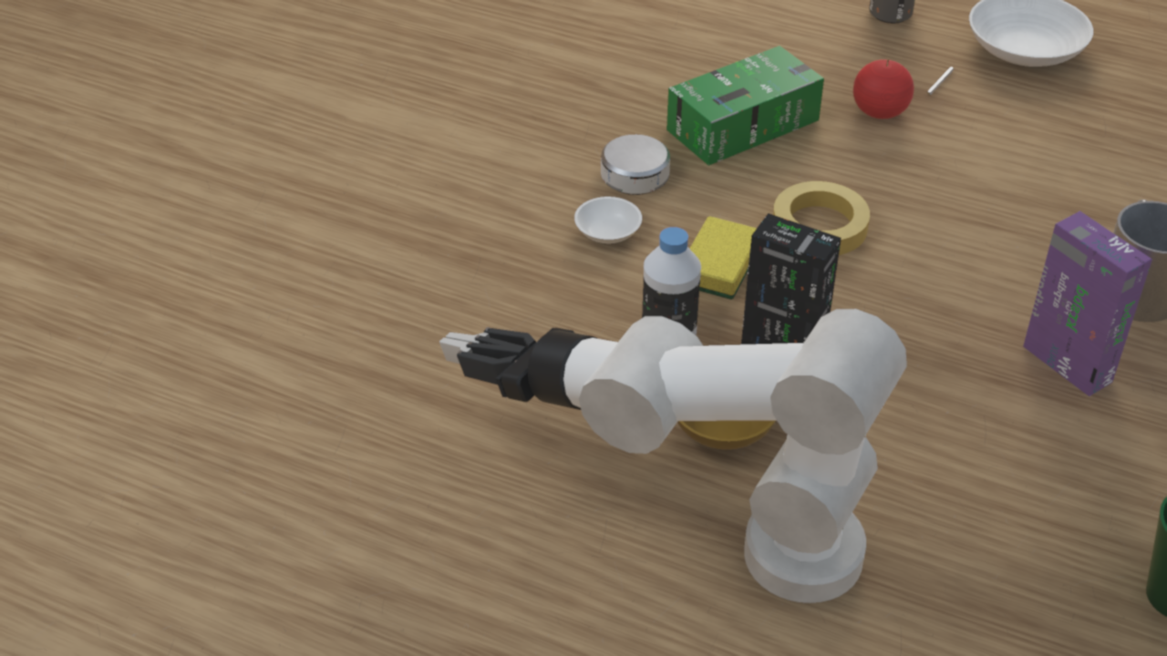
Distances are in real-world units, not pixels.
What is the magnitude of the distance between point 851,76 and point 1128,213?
0.486m

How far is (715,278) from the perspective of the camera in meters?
1.785

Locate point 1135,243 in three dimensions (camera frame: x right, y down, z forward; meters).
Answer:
(0.599, -0.091, 1.715)

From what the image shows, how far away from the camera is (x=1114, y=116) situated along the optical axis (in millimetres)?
2062

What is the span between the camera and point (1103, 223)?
1.899m

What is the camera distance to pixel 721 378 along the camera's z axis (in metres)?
1.371

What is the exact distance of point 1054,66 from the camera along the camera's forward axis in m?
2.146

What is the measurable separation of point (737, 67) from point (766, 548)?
0.762 m

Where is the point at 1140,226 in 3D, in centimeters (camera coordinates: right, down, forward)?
(63.0, -11.5, 179.1)

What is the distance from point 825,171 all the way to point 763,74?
15.3cm

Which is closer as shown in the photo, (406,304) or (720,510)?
(720,510)

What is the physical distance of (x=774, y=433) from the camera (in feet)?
5.399

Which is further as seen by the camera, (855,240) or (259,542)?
(855,240)

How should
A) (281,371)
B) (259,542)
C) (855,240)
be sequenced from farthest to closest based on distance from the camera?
1. (855,240)
2. (281,371)
3. (259,542)

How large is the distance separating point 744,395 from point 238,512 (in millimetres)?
536

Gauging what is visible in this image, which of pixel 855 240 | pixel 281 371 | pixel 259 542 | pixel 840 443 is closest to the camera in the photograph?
pixel 840 443

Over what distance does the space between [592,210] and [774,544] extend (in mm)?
558

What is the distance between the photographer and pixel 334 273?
1.830 meters

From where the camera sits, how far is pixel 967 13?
2.246 metres

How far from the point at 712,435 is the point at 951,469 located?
24.4 centimetres

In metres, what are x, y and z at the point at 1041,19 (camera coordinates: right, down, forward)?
(0.640, -0.431, 2.208)

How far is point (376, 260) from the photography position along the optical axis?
1848mm

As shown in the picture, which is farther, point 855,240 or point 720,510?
point 855,240
